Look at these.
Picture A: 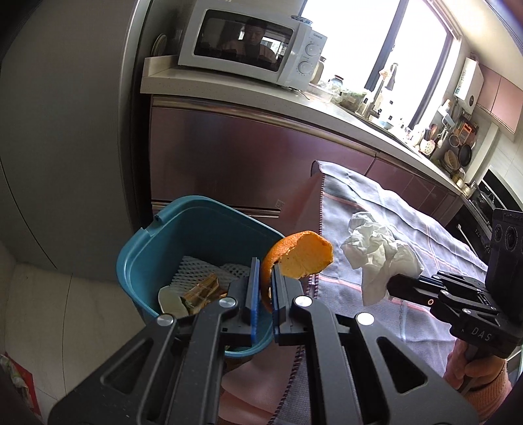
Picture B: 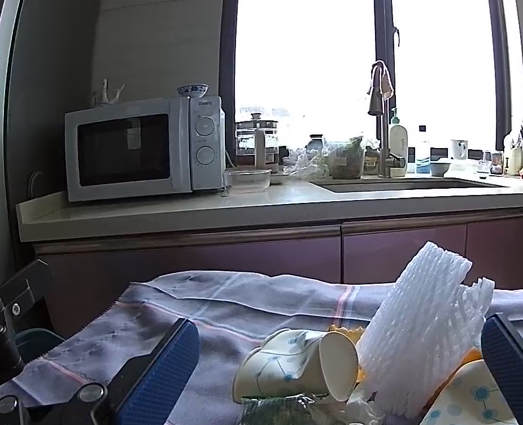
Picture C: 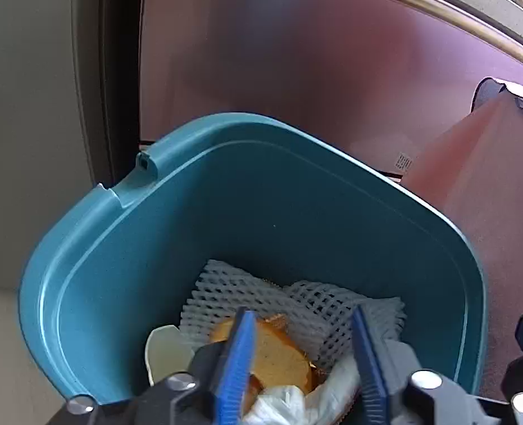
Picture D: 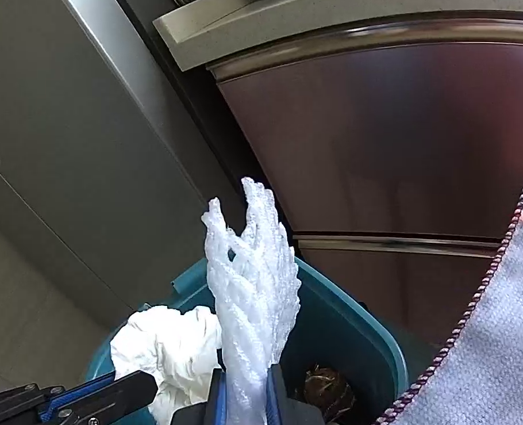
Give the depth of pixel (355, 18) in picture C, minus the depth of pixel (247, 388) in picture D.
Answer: 26.9 centimeters.
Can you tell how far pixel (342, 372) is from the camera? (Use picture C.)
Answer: Approx. 20.6 centimeters.
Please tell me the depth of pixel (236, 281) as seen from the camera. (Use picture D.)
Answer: Approx. 10.6 centimeters.
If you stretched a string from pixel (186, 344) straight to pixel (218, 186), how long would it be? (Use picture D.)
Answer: Approx. 39.4 centimeters.
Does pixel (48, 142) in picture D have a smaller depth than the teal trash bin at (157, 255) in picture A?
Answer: No.
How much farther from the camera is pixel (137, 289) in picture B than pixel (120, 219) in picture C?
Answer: 30.2 centimeters.
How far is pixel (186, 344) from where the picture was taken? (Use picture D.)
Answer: Approx. 16.1 centimeters.
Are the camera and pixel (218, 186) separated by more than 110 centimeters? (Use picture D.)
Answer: No.
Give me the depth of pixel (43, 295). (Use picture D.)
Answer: Approx. 112.5 centimeters.
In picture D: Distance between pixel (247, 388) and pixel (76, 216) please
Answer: Approx. 70.3 centimeters.
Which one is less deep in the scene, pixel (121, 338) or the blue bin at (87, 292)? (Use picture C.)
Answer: The blue bin at (87, 292).
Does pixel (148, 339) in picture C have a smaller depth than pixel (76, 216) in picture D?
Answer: Yes.
